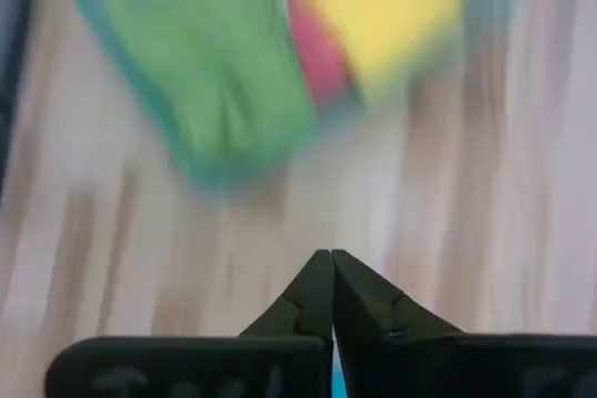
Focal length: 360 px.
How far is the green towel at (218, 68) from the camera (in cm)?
29.3
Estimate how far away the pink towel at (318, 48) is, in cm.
27.9
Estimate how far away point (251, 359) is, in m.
0.035
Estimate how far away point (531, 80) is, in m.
0.301
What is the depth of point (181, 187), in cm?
29.3
